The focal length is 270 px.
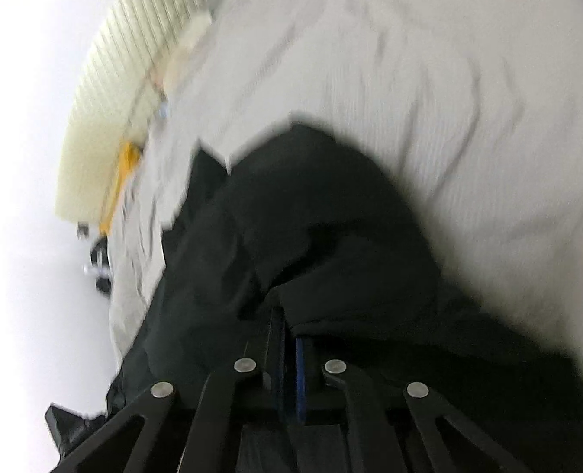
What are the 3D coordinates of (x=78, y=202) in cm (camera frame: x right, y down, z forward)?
(-131.7, -22.7, 126.0)

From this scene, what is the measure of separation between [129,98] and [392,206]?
1.437 m

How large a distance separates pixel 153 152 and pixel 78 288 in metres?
1.436

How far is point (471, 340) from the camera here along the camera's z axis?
11.2 centimetres

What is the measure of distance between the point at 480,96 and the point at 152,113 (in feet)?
4.720

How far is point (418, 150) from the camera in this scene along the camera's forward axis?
0.674 ft

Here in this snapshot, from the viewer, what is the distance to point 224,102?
20.08 inches

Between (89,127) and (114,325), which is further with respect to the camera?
(89,127)

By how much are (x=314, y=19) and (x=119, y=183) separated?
1342 millimetres

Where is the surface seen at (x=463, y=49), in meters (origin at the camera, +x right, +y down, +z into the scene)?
(0.166, -0.182, 0.169)

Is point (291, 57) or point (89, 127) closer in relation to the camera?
point (291, 57)

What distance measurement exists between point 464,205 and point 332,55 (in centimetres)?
26.5

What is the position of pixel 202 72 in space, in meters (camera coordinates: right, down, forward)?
(-0.273, -0.512, 0.683)

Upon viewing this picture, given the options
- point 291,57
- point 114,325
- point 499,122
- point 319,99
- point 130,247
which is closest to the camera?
point 499,122

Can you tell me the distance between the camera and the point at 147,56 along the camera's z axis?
936 millimetres

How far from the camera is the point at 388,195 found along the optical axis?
16.5 cm

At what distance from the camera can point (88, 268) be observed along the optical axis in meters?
1.314

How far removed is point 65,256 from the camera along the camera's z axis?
4.975 feet

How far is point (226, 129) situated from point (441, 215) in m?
0.423

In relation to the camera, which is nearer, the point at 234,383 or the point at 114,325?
the point at 234,383

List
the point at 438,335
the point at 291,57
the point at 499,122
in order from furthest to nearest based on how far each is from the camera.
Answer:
the point at 291,57 > the point at 499,122 > the point at 438,335

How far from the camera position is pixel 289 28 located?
0.388 m

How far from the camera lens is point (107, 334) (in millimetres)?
1405
